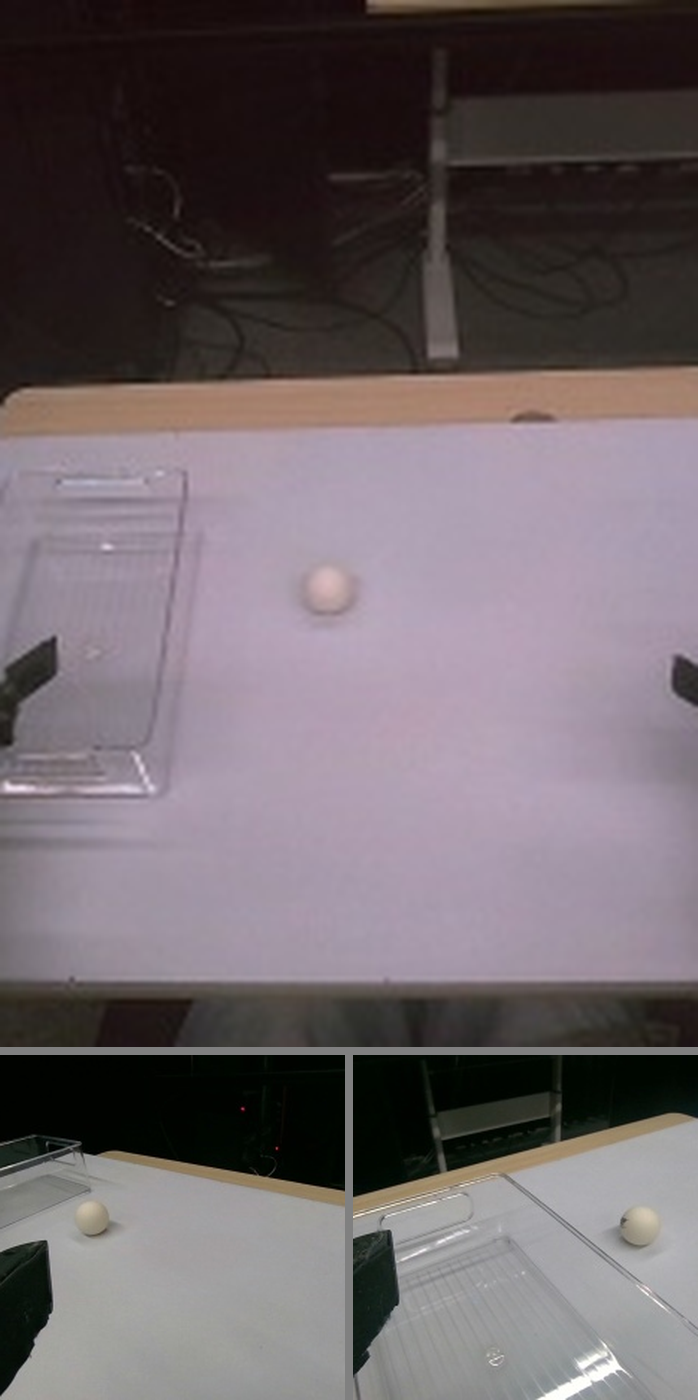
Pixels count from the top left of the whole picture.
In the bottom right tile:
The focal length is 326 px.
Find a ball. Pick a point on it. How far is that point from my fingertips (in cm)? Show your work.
Where the fingertips would meet: at (553, 1242), depth ≈ 11.4 cm
Ball: at (641, 1224), depth ≈ 32.3 cm
Ahead = object depth - fingertip depth = 32.3 - 11.4 = 20.9 cm
Right of the fingertips ≈ 10.6 cm
Down from the fingertips ≈ -0.4 cm
Distance = sqrt(ahead^2 + right^2 + down^2) = sqrt(20.9^2 + 10.6^2 + (-0.4)^2) = 23.4 cm
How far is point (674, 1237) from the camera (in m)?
0.36
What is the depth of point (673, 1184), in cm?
44.9
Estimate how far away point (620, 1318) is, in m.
0.28
